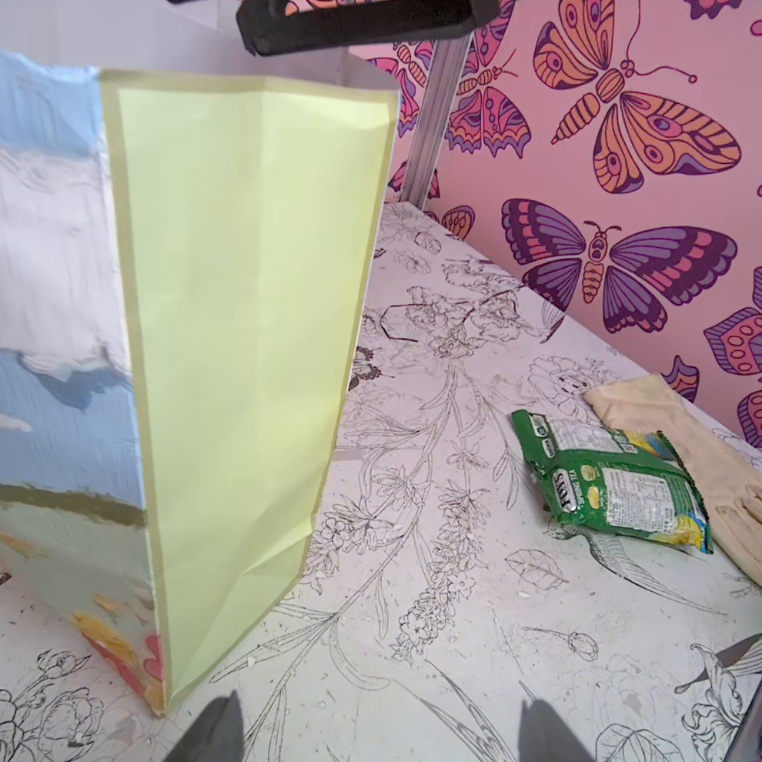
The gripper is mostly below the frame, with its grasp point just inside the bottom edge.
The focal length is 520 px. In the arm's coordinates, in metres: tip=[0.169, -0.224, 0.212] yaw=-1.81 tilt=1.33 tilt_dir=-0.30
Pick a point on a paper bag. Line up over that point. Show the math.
Paper bag: pixel (245, 302)
Spot straight below the gripper: below the picture
Gap right in the picture ≈ -0.048 m
Gap up in the picture ≈ 0.112 m
Picture right, in the arm's axes = (cos(yaw), sin(yaw)) = (cos(-1.81), sin(-1.81)) = (-0.237, -0.972)
Picture up, in the arm's axes = (-sin(yaw), cos(yaw)) = (0.972, -0.237)
Move = gap right * picture right + gap up * picture up = -0.048 * (-0.237, -0.972) + 0.112 * (0.972, -0.237) = (0.120, 0.020) m
New position = tip + move = (0.169, -0.224) + (0.120, 0.020) = (0.289, -0.204) m
Length of the move = sqrt(0.120^2 + 0.020^2) = 0.122 m
Lined up already (within 0.02 m)? 0.122 >= 0.02, so no
